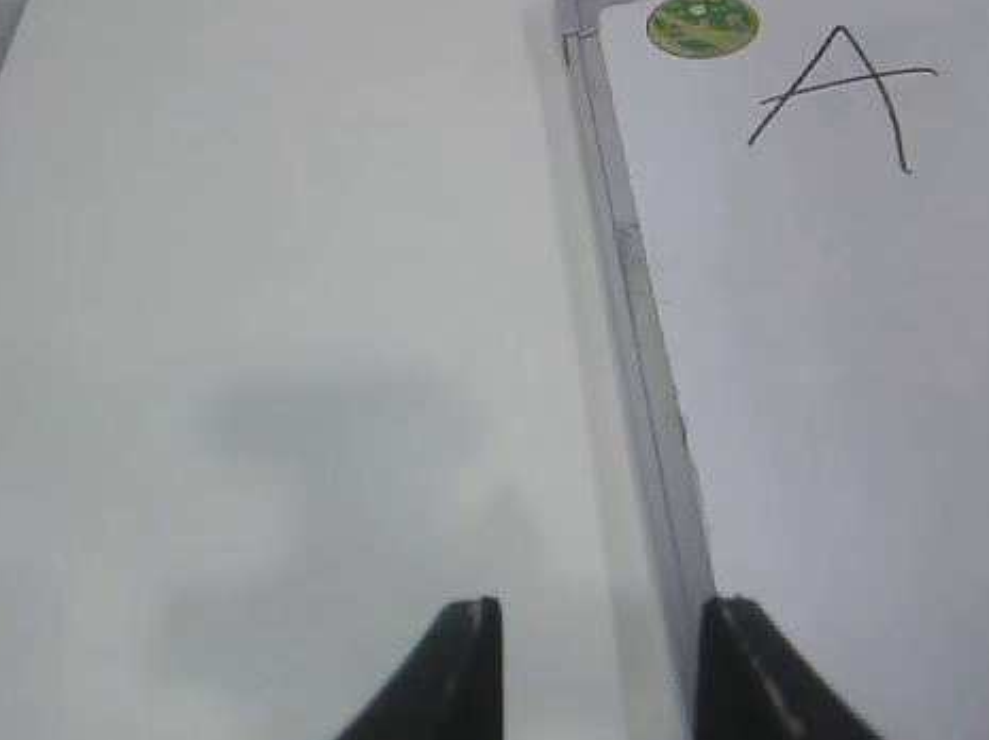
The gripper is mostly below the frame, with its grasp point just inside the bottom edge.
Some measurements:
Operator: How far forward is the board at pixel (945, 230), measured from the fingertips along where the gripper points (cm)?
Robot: The board at pixel (945, 230): 32.6 centimetres.
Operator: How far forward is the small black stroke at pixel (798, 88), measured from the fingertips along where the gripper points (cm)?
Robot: The small black stroke at pixel (798, 88): 40.9 centimetres.
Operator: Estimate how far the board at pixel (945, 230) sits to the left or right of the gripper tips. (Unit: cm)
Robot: 14.4 centimetres right, roughly.
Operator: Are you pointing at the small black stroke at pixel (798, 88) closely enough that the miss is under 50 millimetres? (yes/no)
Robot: no
